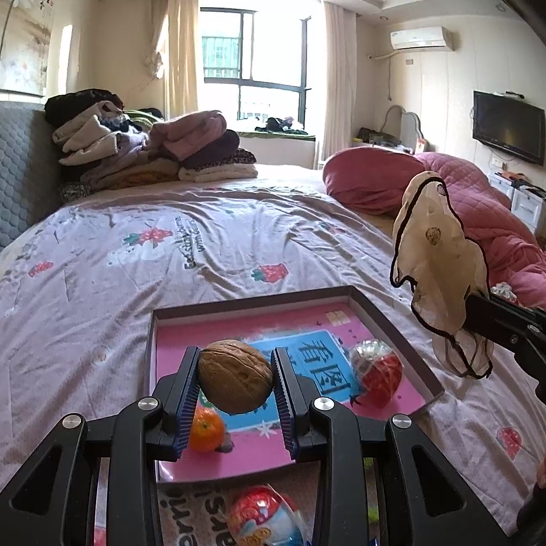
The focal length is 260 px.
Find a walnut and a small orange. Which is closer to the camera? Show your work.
Walnut: pixel (234, 373), depth ≈ 10.0 cm
Small orange: pixel (206, 436), depth ≈ 19.0 cm
Compare the depths: 10.0 < 19.0
Answer: walnut
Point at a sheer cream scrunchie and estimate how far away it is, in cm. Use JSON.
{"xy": [443, 265], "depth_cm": 9.2}
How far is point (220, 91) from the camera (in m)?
2.631
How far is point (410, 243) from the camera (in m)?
0.102
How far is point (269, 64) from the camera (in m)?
2.505
